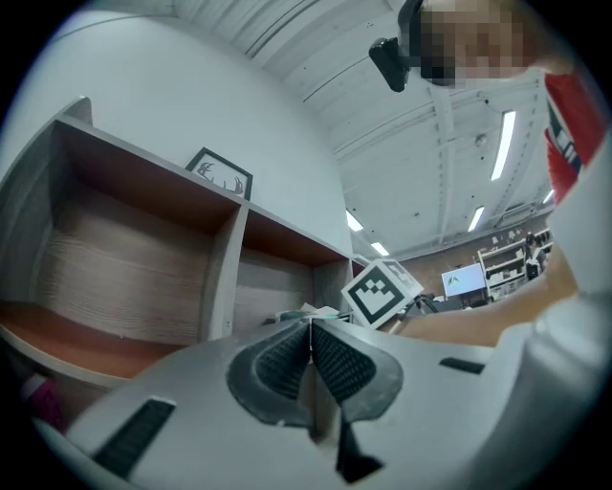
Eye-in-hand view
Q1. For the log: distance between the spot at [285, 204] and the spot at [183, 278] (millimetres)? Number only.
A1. 360

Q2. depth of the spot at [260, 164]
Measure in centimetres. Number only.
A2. 43.1

